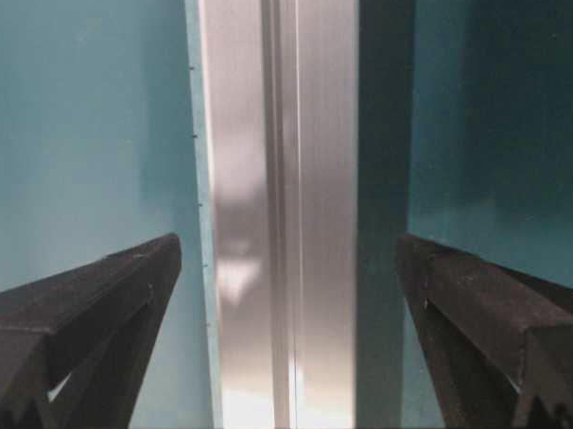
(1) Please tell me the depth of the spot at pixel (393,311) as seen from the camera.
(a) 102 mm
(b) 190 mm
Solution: b
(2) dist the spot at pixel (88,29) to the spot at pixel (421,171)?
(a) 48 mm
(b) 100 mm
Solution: b
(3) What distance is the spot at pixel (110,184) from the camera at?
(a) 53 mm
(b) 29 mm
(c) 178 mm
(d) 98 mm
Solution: c
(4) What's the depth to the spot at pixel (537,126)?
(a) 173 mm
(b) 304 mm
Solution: a
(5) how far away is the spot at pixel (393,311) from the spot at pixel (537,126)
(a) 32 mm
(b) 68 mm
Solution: b
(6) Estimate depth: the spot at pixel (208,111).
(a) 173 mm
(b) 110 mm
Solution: b
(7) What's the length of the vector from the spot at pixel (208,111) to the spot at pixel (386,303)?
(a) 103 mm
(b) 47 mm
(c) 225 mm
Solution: a
